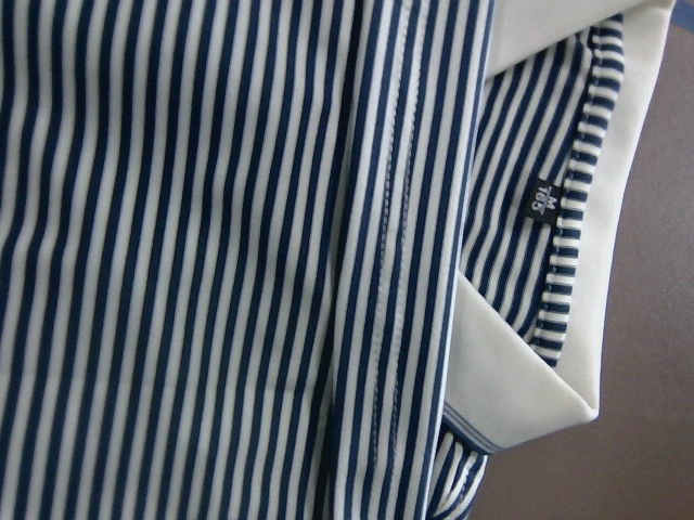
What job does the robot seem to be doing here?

Probably handling or folding a shirt.

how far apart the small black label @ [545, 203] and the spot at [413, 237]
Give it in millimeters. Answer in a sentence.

The segment joining the small black label @ [545, 203] and the spot at [413, 237] has a length of 55 millimeters.

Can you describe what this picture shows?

A navy and white striped shirt with a plain white collar lies on a brownish-grey surface, with a small black tag inside the neck.

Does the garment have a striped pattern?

Yes, it is covered in stripes.

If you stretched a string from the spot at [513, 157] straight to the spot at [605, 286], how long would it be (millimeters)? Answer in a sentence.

The segment joining the spot at [513, 157] and the spot at [605, 286] has a length of 60 millimeters.

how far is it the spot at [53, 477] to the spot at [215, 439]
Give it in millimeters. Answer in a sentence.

The spot at [53, 477] and the spot at [215, 439] are 45 millimeters apart.

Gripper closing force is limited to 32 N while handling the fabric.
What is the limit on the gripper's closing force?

32 N

